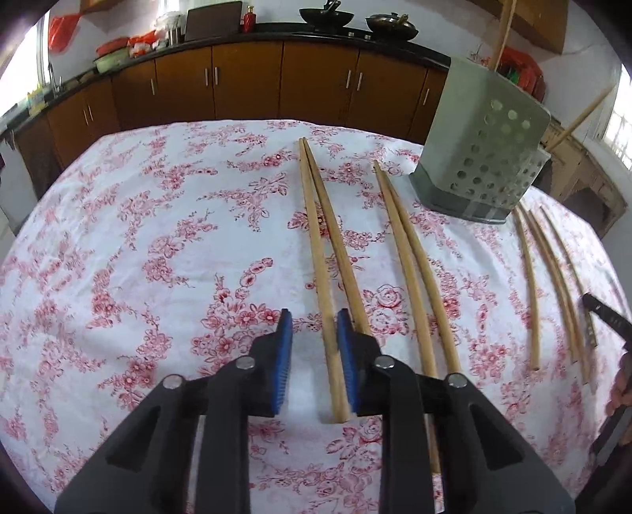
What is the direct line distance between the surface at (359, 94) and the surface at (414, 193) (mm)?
1165

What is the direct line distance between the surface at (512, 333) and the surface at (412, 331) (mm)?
95

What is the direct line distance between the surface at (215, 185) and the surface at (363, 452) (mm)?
221

